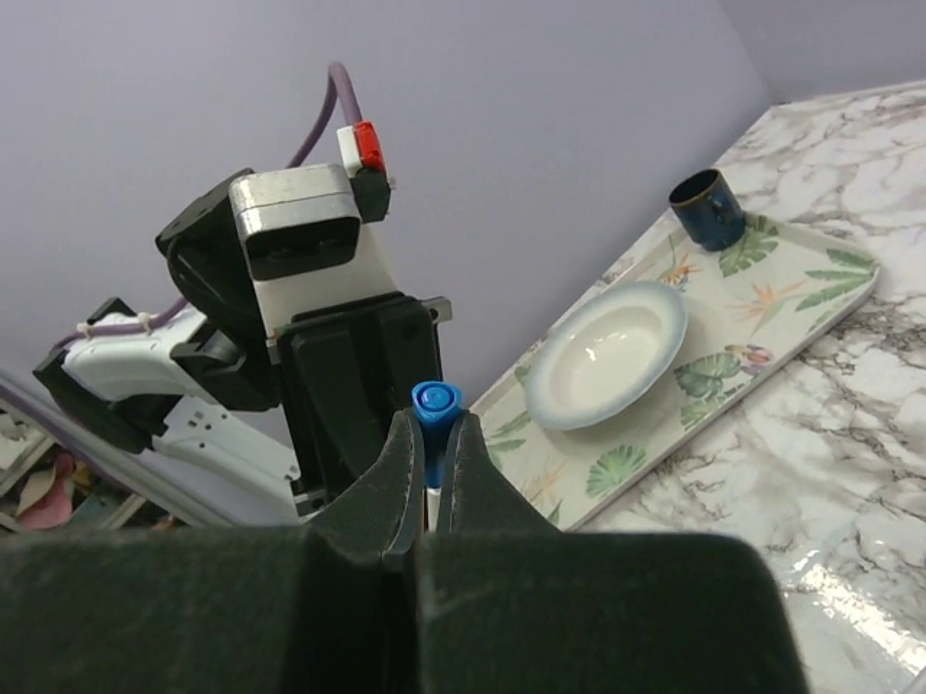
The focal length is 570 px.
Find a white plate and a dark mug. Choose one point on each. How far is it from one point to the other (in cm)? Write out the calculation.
White plate: pixel (615, 346), depth: about 66.1 cm
Dark mug: pixel (702, 201), depth: about 63.1 cm
Difference across the image: about 18.5 cm
Depth difference = 66.1 - 63.1 = 3.0 cm
Straight-line distance = sqrt(difference across the image^2 + depth difference^2) = sqrt(18.5^2 + 3.0^2) = 18.7 cm
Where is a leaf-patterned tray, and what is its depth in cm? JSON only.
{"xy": [763, 297], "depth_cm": 57.2}
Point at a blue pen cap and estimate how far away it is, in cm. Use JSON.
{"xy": [436, 398], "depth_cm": 13.4}
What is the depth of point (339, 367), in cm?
21.8
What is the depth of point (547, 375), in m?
0.686
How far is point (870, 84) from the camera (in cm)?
70.7
